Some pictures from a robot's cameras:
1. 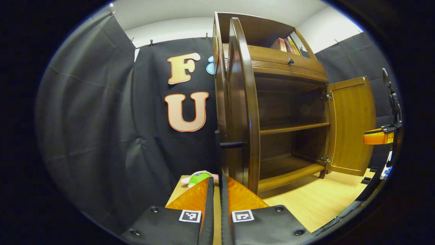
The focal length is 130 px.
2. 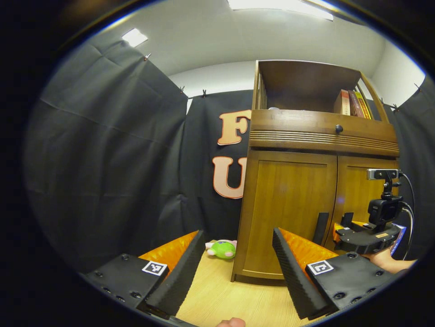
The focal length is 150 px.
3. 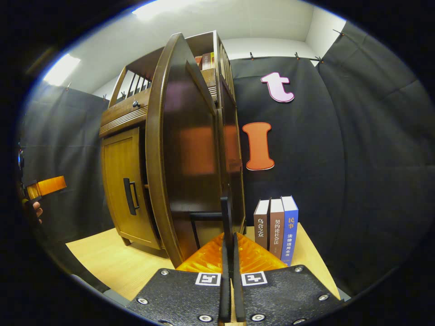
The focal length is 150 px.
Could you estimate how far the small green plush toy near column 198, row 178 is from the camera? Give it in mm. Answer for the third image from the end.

595 millimeters

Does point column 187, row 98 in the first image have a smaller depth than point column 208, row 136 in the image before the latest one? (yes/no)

yes

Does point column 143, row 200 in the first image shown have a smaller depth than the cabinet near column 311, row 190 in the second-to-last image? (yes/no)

no

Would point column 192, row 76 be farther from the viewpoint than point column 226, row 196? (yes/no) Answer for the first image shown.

yes

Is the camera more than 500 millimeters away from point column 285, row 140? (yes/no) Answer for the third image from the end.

yes

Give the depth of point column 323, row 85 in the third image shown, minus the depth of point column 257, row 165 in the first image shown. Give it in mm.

562 millimeters

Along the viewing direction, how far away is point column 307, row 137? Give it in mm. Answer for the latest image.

782 millimeters

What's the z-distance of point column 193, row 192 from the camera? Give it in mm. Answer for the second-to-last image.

1124 millimeters

